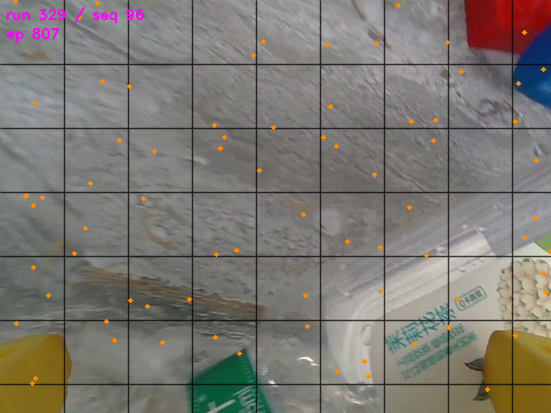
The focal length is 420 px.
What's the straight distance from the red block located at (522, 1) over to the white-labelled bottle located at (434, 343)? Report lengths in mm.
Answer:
~148 millimetres
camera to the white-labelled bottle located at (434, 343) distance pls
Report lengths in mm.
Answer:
~95 millimetres
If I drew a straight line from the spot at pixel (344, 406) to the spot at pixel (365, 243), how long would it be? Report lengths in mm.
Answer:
~59 millimetres
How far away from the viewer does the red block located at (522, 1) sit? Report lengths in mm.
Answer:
~165 millimetres
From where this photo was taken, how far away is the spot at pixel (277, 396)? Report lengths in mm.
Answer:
~143 millimetres
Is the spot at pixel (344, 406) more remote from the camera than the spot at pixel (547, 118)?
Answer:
no
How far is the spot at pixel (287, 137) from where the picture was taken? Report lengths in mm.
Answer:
~157 millimetres
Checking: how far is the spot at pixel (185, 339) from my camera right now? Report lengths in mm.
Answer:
~138 millimetres
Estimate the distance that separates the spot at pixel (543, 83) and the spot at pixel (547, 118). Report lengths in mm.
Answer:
~45 millimetres
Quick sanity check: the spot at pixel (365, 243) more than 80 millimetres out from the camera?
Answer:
yes
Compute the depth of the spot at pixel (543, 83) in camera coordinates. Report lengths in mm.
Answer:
~151 millimetres
